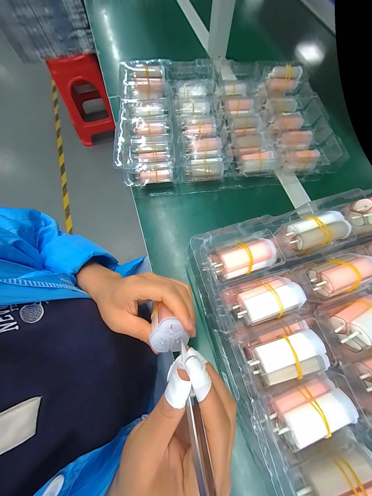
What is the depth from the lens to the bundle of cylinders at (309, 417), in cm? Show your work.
Opposite edges: (278, 433), (350, 399)
Physical span across the view ~ 7.1 cm
Span in the image = sqrt((350 - 278)**2 + (433 - 399)**2) = 80 px
Focal length ~ 160 px
Distance = focal length * physical span / span in the image = 160 * 7.1 / 80 = 14.2 cm
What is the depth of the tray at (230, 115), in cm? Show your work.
Opposite edges: (113, 163), (347, 153)
Physical span across the view ~ 47.1 cm
Span in the image = sqrt((347 - 113)**2 + (163 - 153)**2) = 234 px
Distance = focal length * physical span / span in the image = 160 * 47.1 / 234 = 32.2 cm
